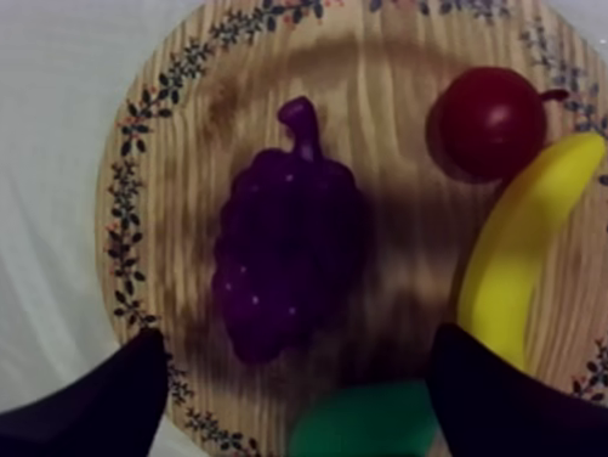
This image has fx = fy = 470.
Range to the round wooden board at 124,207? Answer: About 27.2 centimetres
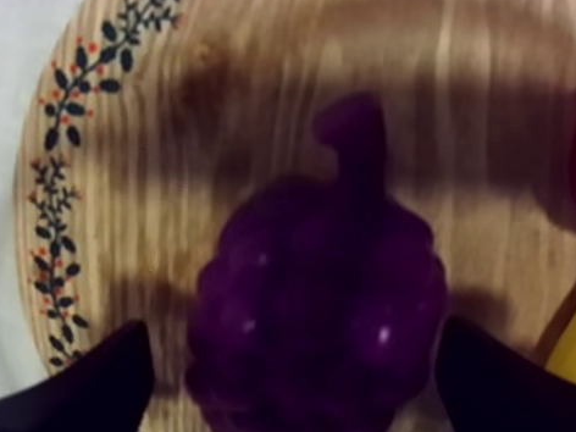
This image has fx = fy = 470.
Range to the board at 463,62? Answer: About 13.6 centimetres
